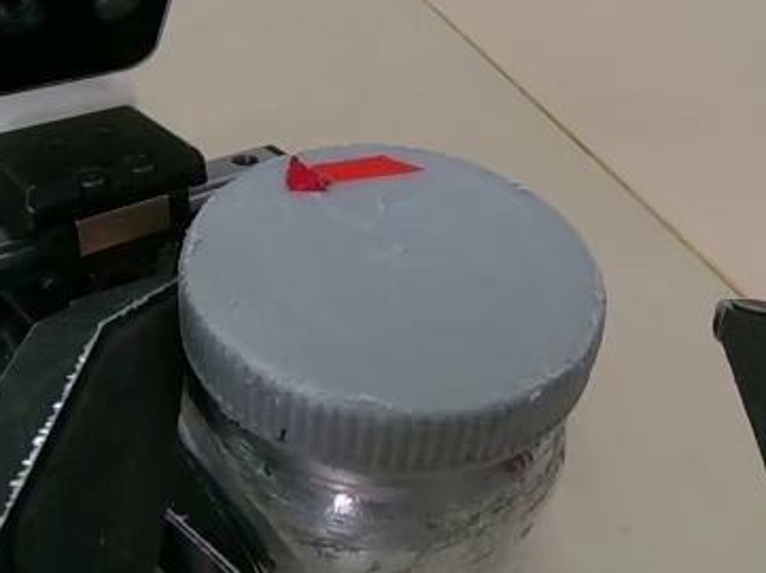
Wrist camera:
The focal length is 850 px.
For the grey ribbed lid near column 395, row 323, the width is 4.3 cm.
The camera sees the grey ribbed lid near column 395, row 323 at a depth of 8.4 cm.
